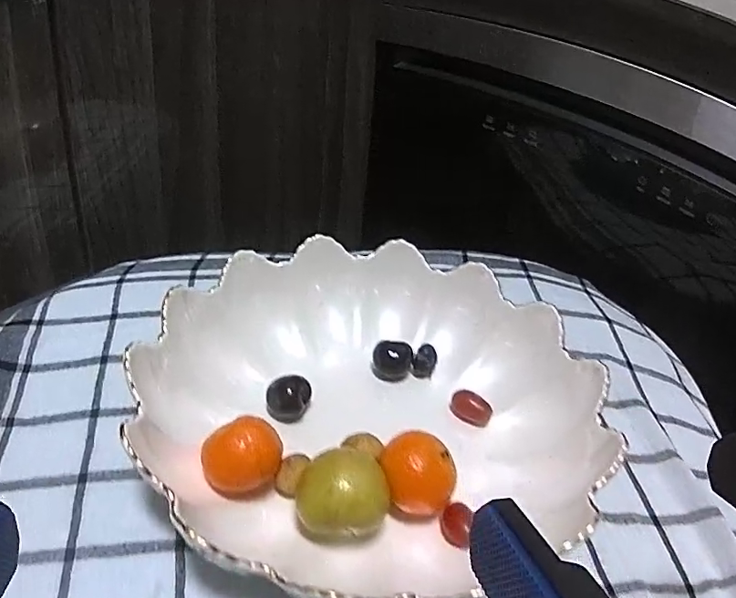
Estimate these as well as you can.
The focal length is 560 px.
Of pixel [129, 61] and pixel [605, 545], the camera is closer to pixel [605, 545].
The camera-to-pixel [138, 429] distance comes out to 0.255 m.
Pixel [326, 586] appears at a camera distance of 0.246 m.
